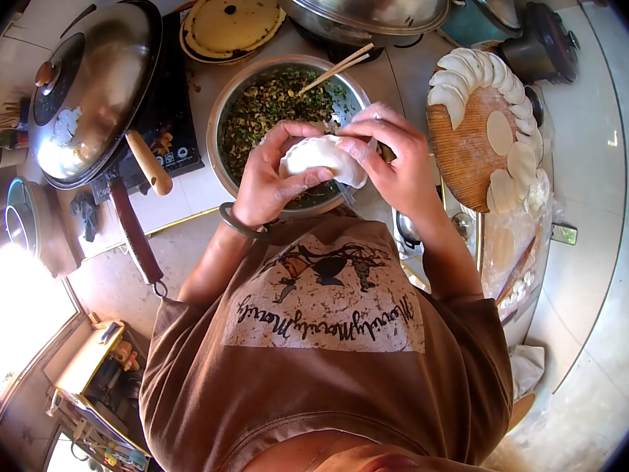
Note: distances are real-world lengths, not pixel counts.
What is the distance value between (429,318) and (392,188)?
0.438ft

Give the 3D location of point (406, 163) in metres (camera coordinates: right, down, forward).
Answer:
(0.085, -0.067, 0.205)

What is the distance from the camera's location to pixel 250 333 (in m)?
0.189

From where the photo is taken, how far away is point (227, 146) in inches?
16.45

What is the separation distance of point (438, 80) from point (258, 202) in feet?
1.347

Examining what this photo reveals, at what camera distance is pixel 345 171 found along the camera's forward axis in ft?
0.798

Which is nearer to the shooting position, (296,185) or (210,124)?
(296,185)

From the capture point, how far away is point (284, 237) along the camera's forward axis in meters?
0.359

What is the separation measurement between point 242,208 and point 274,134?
8.6cm

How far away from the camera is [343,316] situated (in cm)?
20.3

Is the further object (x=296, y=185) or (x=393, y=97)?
(x=393, y=97)

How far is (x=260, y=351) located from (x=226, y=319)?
0.154ft

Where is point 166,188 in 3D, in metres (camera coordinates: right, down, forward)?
(-0.148, -0.047, 0.206)

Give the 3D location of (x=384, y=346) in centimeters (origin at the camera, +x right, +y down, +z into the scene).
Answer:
(6.0, 9.5, 18.5)

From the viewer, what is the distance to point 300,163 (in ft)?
0.795

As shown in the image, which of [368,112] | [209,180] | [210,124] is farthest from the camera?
[209,180]

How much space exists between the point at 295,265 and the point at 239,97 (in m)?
0.348

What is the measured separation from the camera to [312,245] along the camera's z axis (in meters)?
0.318

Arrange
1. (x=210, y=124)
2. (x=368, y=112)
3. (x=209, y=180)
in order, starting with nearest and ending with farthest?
(x=368, y=112), (x=210, y=124), (x=209, y=180)

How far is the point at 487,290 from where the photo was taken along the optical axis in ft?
2.367

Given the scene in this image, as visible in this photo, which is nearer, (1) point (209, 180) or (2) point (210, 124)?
(2) point (210, 124)

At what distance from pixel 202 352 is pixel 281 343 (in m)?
0.078

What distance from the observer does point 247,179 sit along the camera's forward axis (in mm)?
246
